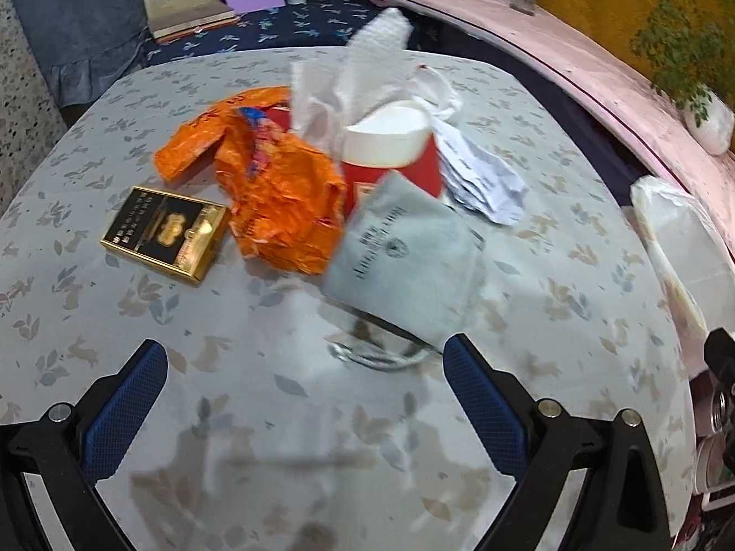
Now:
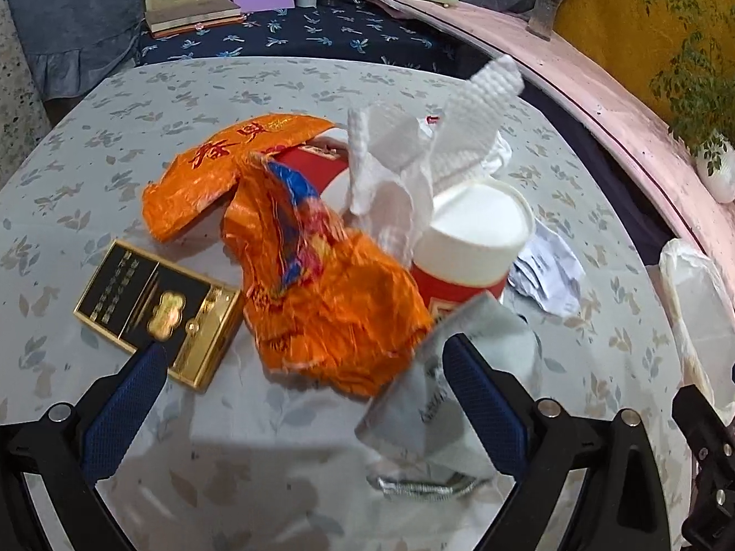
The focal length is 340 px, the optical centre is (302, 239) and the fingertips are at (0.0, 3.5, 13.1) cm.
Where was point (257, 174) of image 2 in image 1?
[236, 121]
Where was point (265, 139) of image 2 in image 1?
[245, 103]
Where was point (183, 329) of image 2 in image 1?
[183, 236]
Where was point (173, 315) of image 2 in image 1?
[176, 229]
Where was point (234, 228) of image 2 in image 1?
[223, 166]
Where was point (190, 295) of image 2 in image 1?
[189, 213]
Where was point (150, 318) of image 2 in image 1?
[159, 233]
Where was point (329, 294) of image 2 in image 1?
[277, 180]
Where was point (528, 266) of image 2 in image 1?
[473, 185]
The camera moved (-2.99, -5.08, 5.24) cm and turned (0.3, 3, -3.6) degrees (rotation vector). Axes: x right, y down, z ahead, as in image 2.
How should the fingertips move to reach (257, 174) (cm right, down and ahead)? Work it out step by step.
In image 1: (236, 121)
Lens distortion: too large to triangulate
Depth by eye ≈ 16.2 cm
Right of the camera = (x − centre x) × depth / focal length = (257 − 302) × 16.2 / 340 = -2.1 cm
Down from the camera = (y − centre y) × depth / focal length = (174 − 239) × 16.2 / 340 = -3.1 cm
Offset = (right, down, depth) − fingertips = (-2.1, -3.1, 16.2) − (0.0, 3.5, 13.1) = (-2.1, -6.6, 3.1) cm
Is that point where the fingertips would close? no
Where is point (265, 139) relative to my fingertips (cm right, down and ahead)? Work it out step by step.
In image 1: (245, 103)
Lens distortion: too large to triangulate
Depth by eye ≈ 21.2 cm
Right of the camera ≈ -2.4 cm
Down from the camera ≈ -6.5 cm
Offset = (right, down, depth) − fingertips = (-2.4, -6.5, 21.2) − (0.0, 3.5, 13.1) = (-2.4, -10.0, 8.1) cm
Is that point where the fingertips would close? no
